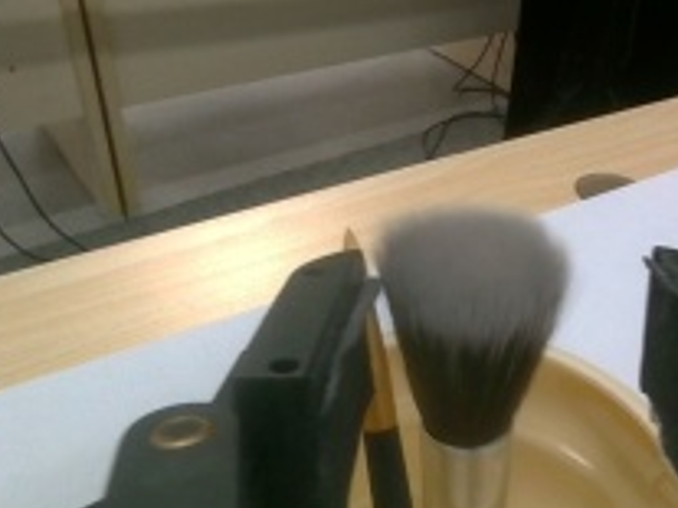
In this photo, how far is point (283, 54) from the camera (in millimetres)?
1512

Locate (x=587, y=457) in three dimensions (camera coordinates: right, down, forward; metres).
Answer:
(0.054, 0.044, 0.148)

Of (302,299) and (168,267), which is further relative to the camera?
(168,267)

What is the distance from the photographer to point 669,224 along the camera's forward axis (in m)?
0.366

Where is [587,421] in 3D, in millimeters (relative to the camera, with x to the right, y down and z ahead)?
(53, 36, 145)

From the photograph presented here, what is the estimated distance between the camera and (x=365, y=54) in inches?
64.08

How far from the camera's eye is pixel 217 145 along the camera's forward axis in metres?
1.596

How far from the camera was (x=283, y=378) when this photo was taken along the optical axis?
0.071 meters

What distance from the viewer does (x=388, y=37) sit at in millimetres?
1633

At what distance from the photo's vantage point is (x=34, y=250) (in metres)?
1.421

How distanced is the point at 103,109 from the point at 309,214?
41.66 inches

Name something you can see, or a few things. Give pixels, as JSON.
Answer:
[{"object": "makeup brush", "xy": [473, 362]}]

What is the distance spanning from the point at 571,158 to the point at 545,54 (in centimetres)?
95.3

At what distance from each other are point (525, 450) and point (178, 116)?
55.78 inches

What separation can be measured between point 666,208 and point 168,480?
37.5 centimetres

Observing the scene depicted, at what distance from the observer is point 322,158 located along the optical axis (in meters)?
1.789

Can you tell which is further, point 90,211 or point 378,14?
point 378,14
